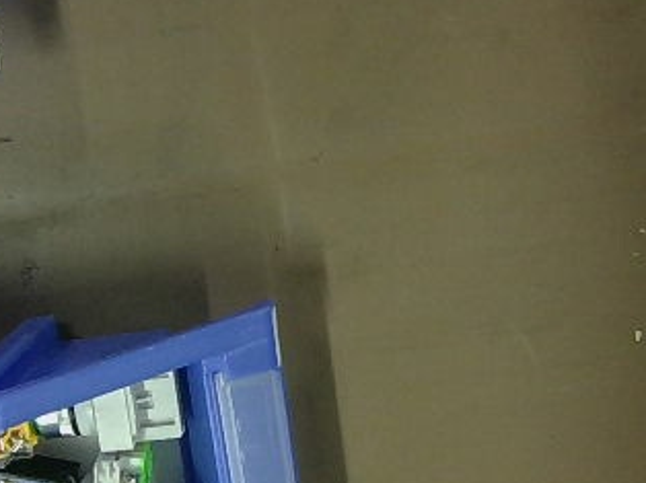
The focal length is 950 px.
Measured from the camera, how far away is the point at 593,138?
448 millimetres

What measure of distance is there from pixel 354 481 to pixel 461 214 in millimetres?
141

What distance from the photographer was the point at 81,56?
0.426 metres

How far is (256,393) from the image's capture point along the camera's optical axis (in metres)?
0.371

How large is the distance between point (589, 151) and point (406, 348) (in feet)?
0.408

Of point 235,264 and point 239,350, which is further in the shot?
point 235,264

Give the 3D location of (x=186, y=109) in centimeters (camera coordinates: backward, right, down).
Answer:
(-43.3, -6.2, -6.0)

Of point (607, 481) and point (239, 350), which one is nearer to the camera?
point (239, 350)

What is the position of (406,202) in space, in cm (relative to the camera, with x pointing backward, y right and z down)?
(-44.6, 3.8, -1.8)

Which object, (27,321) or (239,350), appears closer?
(239,350)

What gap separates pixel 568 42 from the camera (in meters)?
0.440

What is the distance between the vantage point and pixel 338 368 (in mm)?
456

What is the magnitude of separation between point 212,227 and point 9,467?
0.460 ft

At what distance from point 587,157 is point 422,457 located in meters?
0.163

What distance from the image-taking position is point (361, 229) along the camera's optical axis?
44.6cm

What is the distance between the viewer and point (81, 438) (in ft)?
1.337

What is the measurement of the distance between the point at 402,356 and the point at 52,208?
0.587 ft

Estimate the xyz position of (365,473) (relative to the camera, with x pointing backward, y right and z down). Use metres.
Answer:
(-0.465, 0.021, 0.115)

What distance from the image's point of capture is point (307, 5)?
0.430 metres

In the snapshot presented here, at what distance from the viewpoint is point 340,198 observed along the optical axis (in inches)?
17.48

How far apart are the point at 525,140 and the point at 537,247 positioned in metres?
0.050
